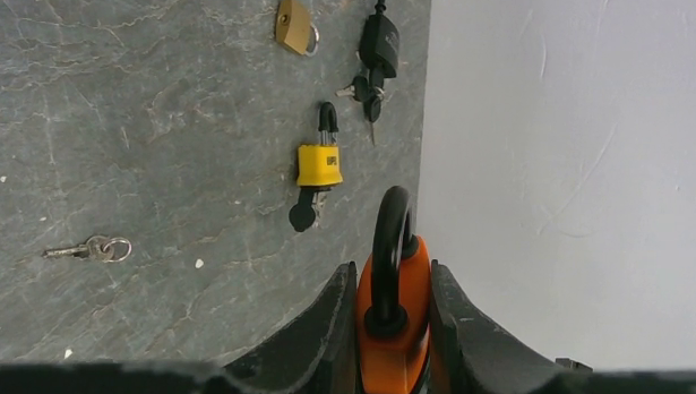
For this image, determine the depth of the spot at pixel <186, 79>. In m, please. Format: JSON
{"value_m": 0.323}
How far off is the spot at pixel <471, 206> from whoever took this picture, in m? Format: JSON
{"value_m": 0.771}
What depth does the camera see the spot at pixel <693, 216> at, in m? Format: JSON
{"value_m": 0.633}
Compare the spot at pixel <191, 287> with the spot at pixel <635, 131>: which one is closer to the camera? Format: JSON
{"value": "spot at pixel <191, 287>"}
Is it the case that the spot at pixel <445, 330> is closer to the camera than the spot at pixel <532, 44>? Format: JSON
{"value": true}
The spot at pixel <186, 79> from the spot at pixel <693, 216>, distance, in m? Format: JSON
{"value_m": 0.668}
